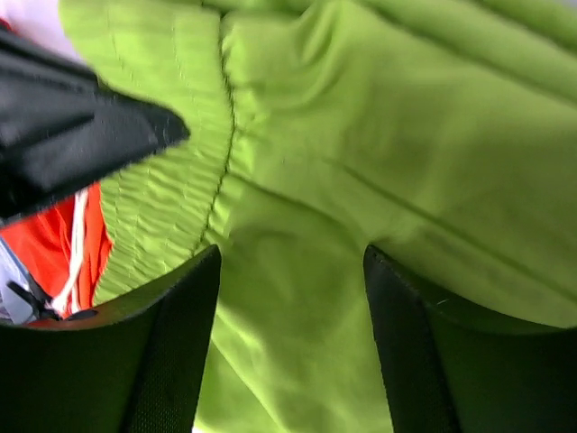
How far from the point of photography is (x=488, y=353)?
6.0 cm

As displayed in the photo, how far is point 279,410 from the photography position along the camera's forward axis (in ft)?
0.545

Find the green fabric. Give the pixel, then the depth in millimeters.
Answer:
(361, 162), 133 millimeters

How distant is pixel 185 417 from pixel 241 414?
0.088 metres

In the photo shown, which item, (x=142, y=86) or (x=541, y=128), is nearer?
(x=541, y=128)

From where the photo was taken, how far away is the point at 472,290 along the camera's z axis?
12.2 cm

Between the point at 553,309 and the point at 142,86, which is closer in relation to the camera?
the point at 553,309

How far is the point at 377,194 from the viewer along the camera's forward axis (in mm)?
133

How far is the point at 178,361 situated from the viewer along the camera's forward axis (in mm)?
100

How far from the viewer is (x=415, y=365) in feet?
0.300

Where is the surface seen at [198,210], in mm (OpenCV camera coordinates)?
(-43, -5, 168)

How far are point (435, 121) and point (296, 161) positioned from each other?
0.055 meters

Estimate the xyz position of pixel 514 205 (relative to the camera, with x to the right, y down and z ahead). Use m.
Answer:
(0.077, -0.006, 0.115)

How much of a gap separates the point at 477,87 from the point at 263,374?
0.149 metres

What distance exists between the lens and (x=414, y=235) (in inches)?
5.05

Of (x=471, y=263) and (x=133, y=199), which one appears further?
(x=133, y=199)

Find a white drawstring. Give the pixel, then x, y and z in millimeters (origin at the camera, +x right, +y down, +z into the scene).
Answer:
(77, 244), at (-196, 21, 321)

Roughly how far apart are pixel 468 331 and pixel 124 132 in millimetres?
152

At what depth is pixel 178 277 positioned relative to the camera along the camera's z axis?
0.353ft
